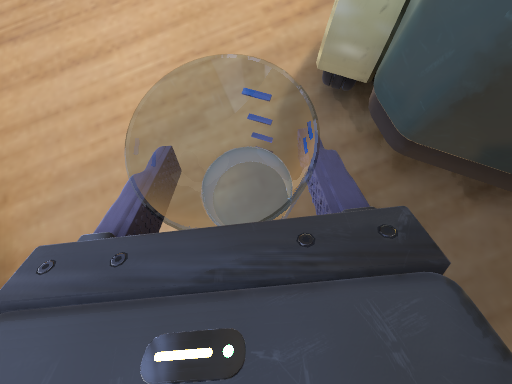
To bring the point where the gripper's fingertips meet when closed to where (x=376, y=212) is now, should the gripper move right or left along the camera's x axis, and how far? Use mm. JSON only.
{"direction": "right", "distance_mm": 46}

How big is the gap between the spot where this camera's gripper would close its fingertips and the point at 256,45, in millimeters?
276

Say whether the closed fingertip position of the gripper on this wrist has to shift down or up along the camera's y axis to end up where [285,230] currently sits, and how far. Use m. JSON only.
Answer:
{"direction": "down", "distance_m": 0.037}

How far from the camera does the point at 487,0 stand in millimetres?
113

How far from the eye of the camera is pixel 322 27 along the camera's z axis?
1.136ft

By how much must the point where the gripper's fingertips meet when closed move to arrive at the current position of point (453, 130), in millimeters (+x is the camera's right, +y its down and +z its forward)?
(159, -19, 24)

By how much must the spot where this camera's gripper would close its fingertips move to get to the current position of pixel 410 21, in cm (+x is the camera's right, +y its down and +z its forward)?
(11.8, -9.0, 1.0)

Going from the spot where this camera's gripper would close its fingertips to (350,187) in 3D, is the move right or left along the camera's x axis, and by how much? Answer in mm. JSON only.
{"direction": "right", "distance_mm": 50}

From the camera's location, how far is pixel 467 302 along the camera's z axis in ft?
0.15

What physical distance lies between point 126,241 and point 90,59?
0.43 metres

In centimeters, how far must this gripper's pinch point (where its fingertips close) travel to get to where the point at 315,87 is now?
23.0

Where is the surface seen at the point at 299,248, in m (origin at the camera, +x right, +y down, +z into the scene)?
(0.011, 0.014, 0.059)

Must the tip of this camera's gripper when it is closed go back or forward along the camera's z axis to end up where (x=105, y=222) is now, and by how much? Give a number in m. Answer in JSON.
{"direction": "back", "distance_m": 0.055}

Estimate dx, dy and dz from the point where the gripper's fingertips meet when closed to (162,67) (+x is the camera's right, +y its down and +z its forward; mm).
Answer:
(-128, -161, 202)

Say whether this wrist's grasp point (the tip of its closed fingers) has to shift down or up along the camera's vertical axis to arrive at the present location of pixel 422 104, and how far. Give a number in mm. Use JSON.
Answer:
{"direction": "up", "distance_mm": 38}

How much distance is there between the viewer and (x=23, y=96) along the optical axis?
0.36m

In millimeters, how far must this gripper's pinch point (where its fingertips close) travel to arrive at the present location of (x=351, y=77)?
164

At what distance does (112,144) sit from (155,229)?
0.28 meters

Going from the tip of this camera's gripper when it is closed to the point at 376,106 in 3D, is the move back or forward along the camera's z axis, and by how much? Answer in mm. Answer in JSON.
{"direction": "forward", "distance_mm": 91}
